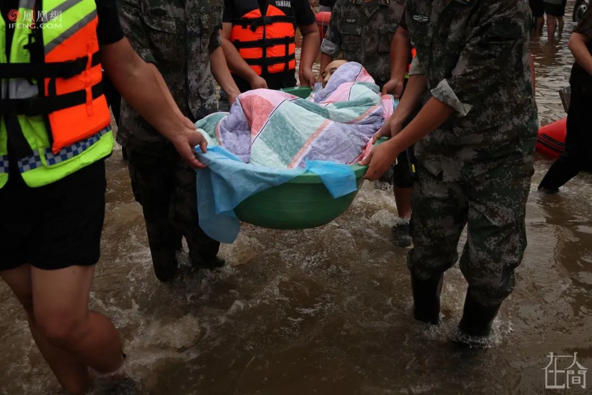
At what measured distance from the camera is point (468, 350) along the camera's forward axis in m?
2.71

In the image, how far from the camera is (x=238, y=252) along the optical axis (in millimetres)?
3721

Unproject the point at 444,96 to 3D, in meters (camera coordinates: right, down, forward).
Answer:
(0.60, -0.41, 2.10)

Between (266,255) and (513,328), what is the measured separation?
165 centimetres

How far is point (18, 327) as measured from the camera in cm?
290

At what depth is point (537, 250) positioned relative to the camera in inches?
145

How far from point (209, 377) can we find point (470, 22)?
2.00m

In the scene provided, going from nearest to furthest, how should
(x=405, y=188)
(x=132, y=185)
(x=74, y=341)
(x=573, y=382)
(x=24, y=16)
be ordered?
(x=24, y=16) < (x=74, y=341) < (x=573, y=382) < (x=132, y=185) < (x=405, y=188)

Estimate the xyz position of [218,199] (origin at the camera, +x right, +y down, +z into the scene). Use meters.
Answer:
(-0.35, 0.01, 2.35)

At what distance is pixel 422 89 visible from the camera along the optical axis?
104 inches

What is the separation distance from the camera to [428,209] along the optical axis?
8.21 ft

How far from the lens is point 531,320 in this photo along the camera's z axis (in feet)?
9.75

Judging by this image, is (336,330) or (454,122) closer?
(454,122)

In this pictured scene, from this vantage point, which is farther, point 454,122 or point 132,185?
point 132,185

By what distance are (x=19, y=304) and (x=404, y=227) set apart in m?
2.63

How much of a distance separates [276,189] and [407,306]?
129 cm

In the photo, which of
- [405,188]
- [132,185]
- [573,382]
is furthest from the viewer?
[405,188]

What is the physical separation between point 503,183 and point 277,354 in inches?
55.3

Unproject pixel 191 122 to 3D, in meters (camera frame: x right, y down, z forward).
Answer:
(-0.51, -0.36, 2.54)

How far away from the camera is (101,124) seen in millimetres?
1898

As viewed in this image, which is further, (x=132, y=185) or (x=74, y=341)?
(x=132, y=185)

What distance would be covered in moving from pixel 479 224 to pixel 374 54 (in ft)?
6.74

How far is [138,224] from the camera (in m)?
4.13
